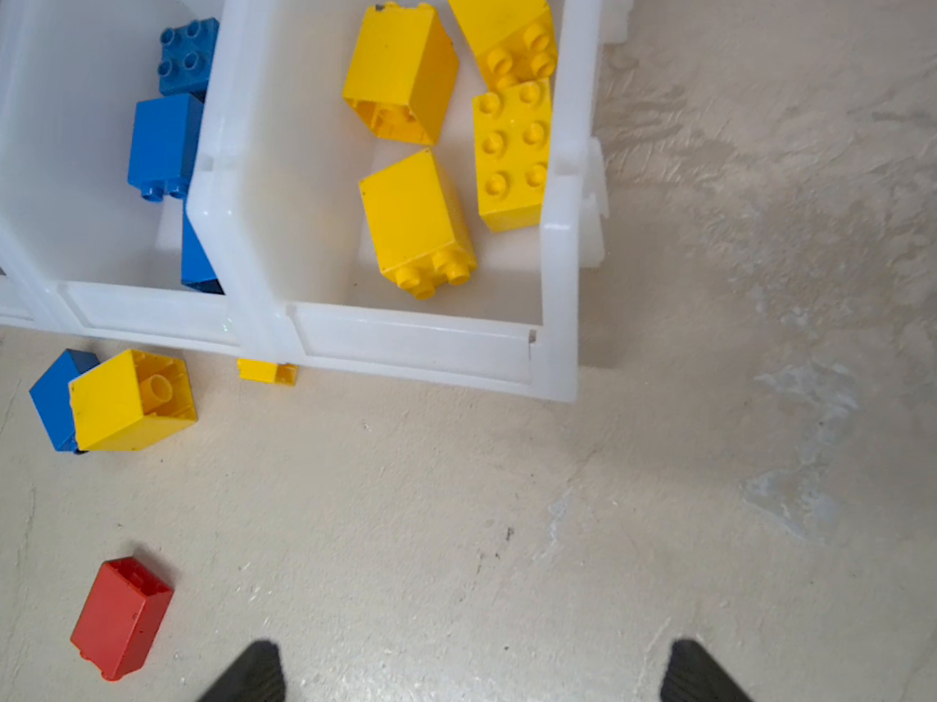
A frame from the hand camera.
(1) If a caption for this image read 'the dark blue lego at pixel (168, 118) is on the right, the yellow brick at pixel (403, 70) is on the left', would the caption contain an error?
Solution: yes
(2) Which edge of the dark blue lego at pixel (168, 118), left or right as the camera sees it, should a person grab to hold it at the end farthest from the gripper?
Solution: left
